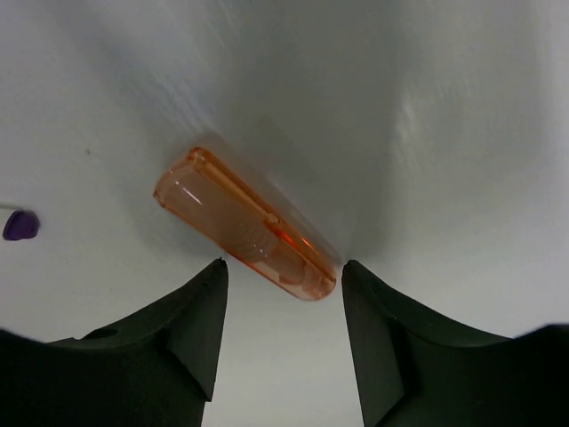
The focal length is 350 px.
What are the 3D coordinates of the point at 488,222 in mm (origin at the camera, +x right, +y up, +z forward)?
(78, -2, 137)

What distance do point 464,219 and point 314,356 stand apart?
11.2 centimetres

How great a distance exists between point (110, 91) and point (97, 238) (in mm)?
69

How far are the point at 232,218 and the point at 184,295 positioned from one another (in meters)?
0.035

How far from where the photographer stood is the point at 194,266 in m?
0.160

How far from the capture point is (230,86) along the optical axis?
11.2 cm

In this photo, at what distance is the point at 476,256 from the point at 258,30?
12.3 centimetres

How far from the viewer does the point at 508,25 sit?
9.8 centimetres

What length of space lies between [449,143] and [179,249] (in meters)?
0.116

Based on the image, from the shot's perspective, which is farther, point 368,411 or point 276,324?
point 276,324

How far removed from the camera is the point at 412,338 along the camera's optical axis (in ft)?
0.229

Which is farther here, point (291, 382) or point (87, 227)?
point (291, 382)

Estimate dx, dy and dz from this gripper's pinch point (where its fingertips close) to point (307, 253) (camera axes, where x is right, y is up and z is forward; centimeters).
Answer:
(0.9, 0.7, -0.6)

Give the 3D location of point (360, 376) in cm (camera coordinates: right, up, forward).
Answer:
(2.3, -5.4, 11.7)

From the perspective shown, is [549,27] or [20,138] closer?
[549,27]

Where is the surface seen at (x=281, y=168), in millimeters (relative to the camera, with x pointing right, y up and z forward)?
(-3, 18, 128)

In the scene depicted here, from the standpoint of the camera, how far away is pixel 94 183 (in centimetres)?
13.7

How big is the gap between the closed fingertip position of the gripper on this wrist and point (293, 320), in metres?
0.043

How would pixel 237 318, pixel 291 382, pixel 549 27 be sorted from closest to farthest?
pixel 549 27
pixel 237 318
pixel 291 382

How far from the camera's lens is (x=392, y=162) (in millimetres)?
125

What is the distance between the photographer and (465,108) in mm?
112

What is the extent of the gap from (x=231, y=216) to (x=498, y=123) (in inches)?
3.77

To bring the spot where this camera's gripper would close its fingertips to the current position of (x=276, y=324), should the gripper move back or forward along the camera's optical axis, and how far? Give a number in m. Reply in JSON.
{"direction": "forward", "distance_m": 0.032}

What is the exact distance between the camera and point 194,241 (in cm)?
15.1

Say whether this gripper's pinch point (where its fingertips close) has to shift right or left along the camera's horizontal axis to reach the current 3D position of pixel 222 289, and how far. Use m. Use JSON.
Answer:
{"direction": "left", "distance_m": 0.024}

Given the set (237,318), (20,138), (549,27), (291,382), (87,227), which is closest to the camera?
(549,27)

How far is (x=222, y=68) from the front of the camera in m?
0.109
